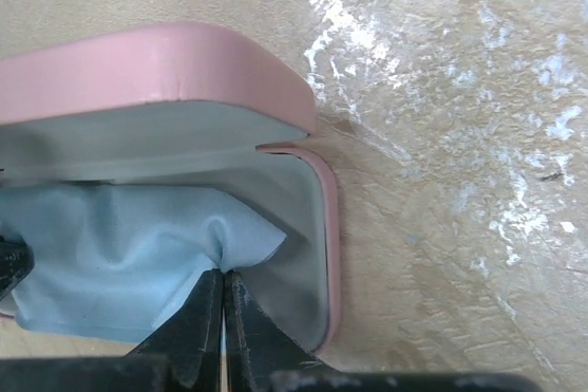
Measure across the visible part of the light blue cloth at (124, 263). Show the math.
True size ≈ 6.2 cm
Edge pixels: (122, 340), (127, 186)
Size in pixels = √((127 - 122)² + (340 - 186)²) = 154 px
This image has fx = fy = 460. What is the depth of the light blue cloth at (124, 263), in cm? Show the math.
Distance from the camera = focal length · true size / size in pixels = 460 · 6.2 / 154 = 18.5 cm
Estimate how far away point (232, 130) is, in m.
0.111
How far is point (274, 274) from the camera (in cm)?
15.4
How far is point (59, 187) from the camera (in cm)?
18.4
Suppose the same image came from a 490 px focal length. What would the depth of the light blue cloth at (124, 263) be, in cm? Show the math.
Distance from the camera = focal length · true size / size in pixels = 490 · 6.2 / 154 = 19.7 cm
